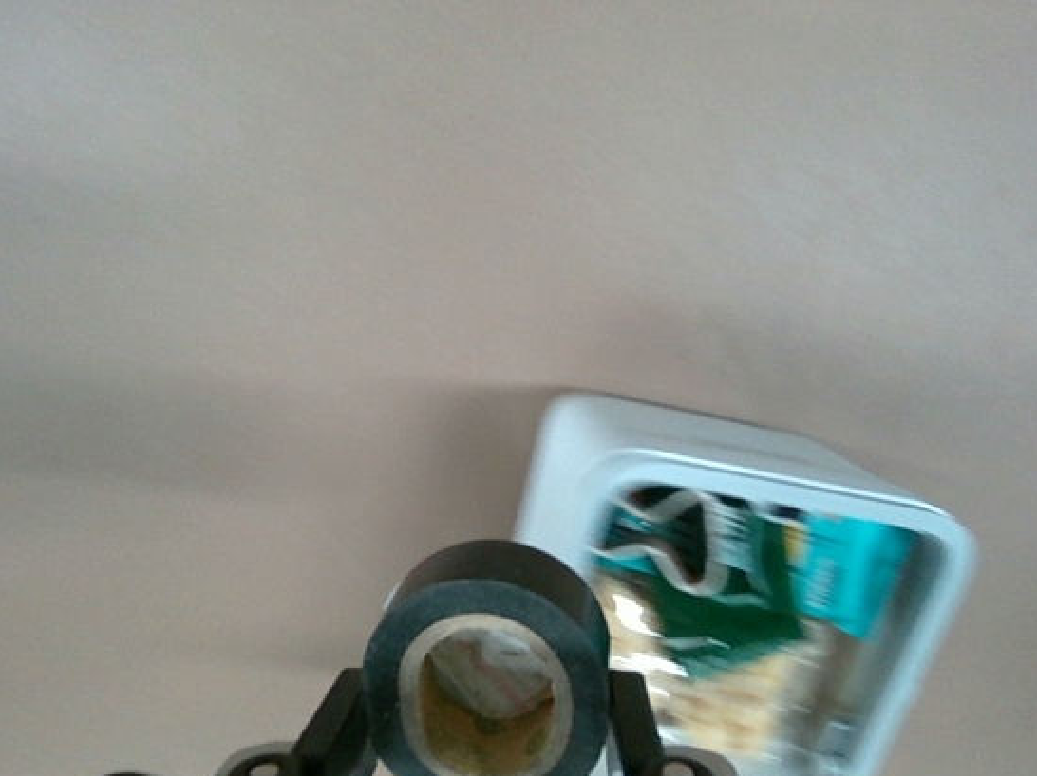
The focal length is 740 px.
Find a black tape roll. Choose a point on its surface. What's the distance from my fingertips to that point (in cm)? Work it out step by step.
Where the fingertips would meet: at (489, 741), depth: about 16.4 cm
Black tape roll: at (489, 739), depth: about 14.9 cm
Forward = object depth - fingertip depth = 14.9 - 16.4 = -1.5 cm
Right of the fingertips: about 0.1 cm
Down from the fingertips: about -0.6 cm
Straight-line distance = sqrt(forward^2 + right^2 + down^2) = sqrt((-1.5)^2 + 0.1^2 + (-0.6)^2) = 1.6 cm
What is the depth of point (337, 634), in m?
0.379
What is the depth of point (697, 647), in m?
0.280
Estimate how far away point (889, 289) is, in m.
0.352
